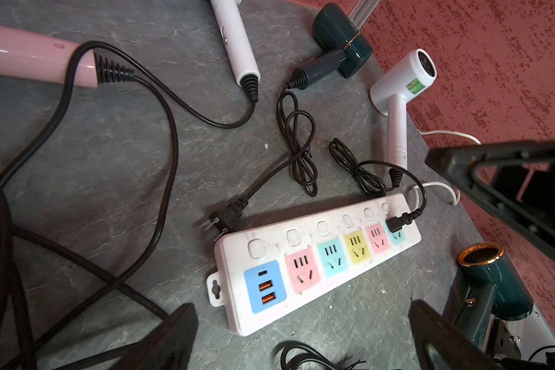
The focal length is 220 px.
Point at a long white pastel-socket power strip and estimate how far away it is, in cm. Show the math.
Position in the image: (282, 262)
Opposite edges: (291, 219), (329, 290)
Apparent size = √((329 - 291)² + (290 - 219)²) = 81 px
Real size ≈ 7.9 cm
Depth = focal length × real size / apparent size = 220 × 7.9 / 81 = 21.5 cm
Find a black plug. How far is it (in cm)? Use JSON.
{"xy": [224, 219], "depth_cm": 21.6}
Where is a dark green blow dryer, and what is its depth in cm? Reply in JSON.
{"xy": [499, 296], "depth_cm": 37.9}
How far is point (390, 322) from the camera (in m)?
0.291
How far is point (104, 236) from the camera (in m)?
0.172
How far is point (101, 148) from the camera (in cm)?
19.2
